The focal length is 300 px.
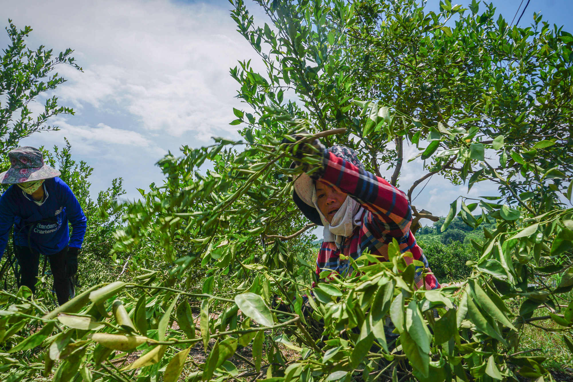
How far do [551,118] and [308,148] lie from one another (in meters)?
1.79

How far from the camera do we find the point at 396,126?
217 centimetres

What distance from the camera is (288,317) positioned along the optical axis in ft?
3.77

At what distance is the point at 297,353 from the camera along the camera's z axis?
2.40 meters

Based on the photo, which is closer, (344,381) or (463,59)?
(344,381)

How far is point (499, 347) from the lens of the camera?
3.02 feet

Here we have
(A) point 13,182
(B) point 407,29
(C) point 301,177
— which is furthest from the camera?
(A) point 13,182

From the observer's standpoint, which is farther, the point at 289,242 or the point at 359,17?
the point at 289,242

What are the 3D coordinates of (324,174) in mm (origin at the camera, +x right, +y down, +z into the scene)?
(148, -66, 1152)

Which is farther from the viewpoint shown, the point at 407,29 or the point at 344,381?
the point at 407,29

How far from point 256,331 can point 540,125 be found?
7.33 ft

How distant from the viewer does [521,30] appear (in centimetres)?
182

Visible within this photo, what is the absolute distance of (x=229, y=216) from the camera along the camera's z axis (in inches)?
33.9

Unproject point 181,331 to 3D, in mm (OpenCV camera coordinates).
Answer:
(-317, 427, 900)

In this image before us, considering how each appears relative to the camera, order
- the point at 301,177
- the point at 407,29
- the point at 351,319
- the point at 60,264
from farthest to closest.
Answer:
the point at 60,264
the point at 407,29
the point at 301,177
the point at 351,319

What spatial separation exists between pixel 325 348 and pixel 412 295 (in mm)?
488

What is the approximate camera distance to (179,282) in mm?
2275

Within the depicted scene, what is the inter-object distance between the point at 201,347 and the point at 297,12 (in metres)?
2.98

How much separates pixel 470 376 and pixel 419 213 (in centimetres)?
166

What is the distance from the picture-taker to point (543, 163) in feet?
4.58

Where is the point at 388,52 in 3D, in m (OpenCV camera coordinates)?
(0.81, -1.09, 2.34)

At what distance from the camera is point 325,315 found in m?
0.56

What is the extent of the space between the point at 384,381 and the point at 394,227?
702 mm
